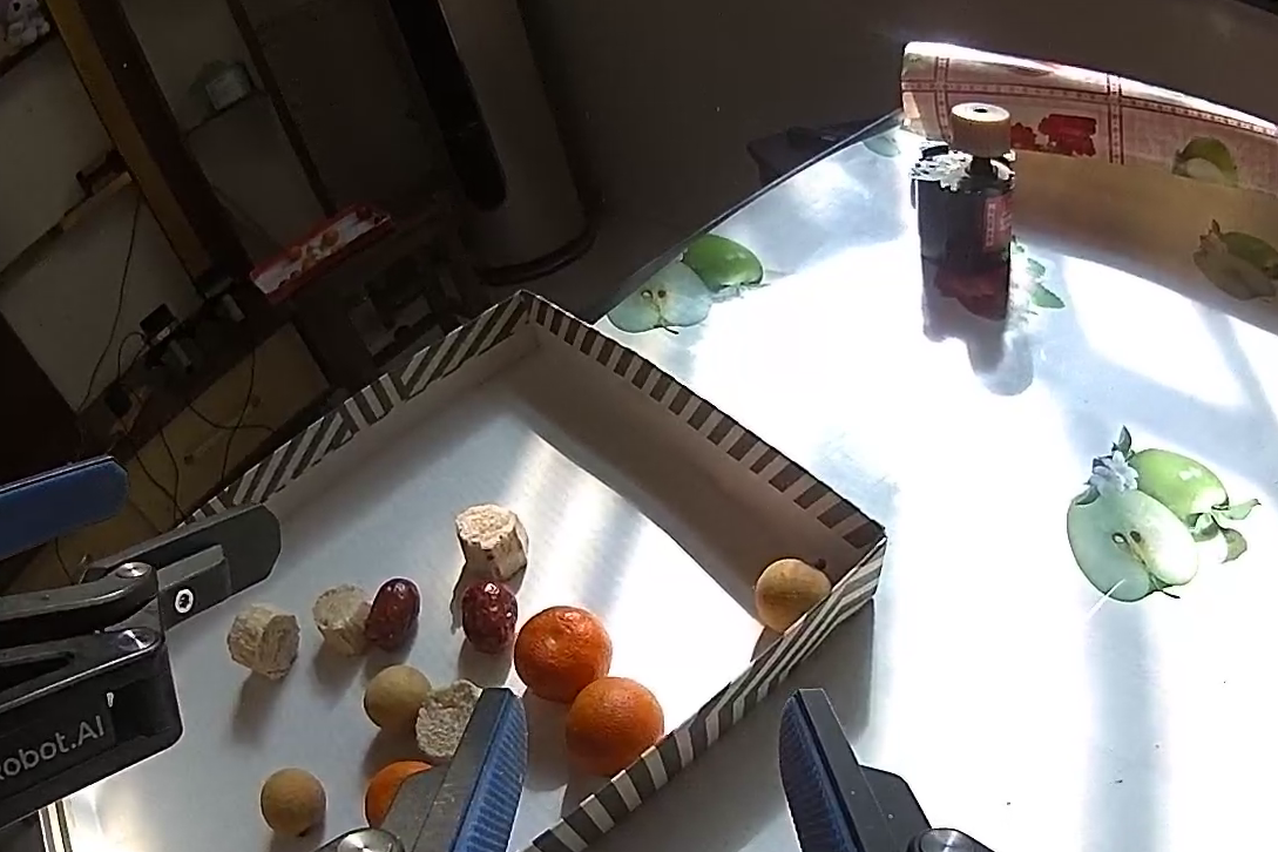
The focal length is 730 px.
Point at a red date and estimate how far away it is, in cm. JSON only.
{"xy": [488, 613], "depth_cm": 25.8}
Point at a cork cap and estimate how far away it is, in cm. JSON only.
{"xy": [984, 130], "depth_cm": 30.6}
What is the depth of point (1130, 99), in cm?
32.5
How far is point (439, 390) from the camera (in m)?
0.351
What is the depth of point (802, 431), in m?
0.314
